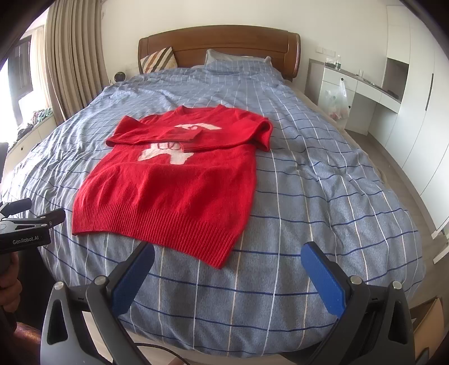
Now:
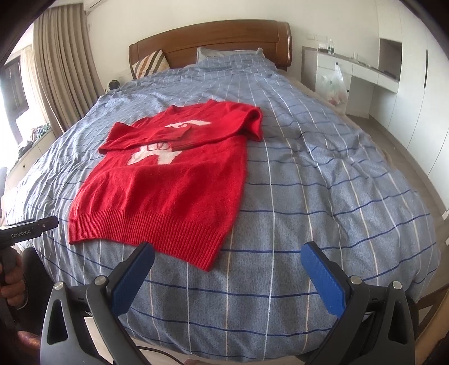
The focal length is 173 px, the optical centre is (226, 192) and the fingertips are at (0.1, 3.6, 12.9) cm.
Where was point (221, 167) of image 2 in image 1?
[234, 174]
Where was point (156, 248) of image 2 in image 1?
[169, 246]
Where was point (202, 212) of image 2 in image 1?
[216, 215]
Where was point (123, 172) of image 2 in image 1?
[136, 168]
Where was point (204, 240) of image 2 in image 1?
[218, 240]
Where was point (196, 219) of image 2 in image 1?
[210, 220]
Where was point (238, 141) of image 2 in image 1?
[248, 150]
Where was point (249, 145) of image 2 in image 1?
[258, 154]
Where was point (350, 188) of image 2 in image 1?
[347, 202]
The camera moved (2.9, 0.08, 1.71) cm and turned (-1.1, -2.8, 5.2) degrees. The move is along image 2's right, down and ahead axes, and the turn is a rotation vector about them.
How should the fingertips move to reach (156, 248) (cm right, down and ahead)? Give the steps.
Match in image 1: (169, 246)
Lens distortion: too large to triangulate
Estimated depth ≈ 18.9 cm
Right of the camera ≈ -8.6 cm
Down from the camera ≈ 6.8 cm
Offset = (right, down, depth) − fingertips = (-8.6, 6.8, 18.9) − (0.1, 3.6, 12.9) = (-8.7, 3.2, 6.0) cm
If I closed now, would that point be between the fingertips? no
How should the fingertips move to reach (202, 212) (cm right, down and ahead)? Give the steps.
Match in image 1: (216, 215)
Lens distortion: small
Without the rotation = (216, 215) rotated by (1.1, 2.8, -5.2) degrees = (226, 212)
Parallax in x = 226 − 202 = 24 px
Pixels from centre = 226 − 226 = 0 px
Depth = (focal length × move right − pixels from centre × move ahead) / parallax = (173 × 2.9 − 0 × 1.71) / 24 = (501.7 − 0) / 24 = 501.7 / 24 = 20.9 cm
Right of the camera = (x − centre x) × depth / focal length = (202 − 226) × 20.9 / 173 = -2.9 cm
Down from the camera = (y − centre y) × depth / focal length = (212 − 192) × 20.9 / 173 = 2.4 cm
Offset = (right, down, depth) − fingertips = (-2.9, 2.4, 20.9) − (0.1, 3.6, 12.9) = (-3.0, -1.2, 8.0) cm
If I closed now, would that point be between the fingertips? no
